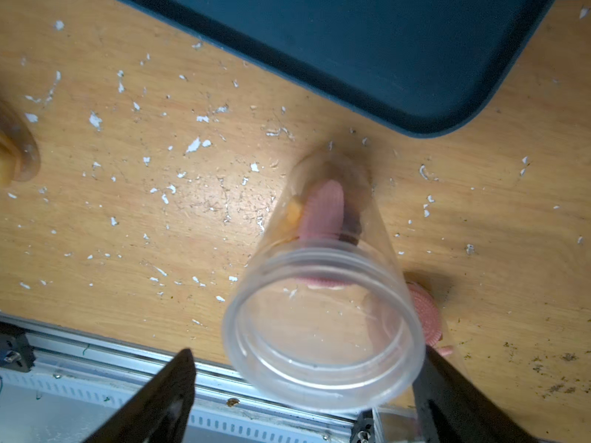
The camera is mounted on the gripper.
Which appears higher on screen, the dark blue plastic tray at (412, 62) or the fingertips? the dark blue plastic tray at (412, 62)
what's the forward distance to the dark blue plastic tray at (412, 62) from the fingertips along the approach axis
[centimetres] 10.5 centimetres
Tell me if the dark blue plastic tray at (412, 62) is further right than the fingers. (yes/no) yes
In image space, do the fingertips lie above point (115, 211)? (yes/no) no
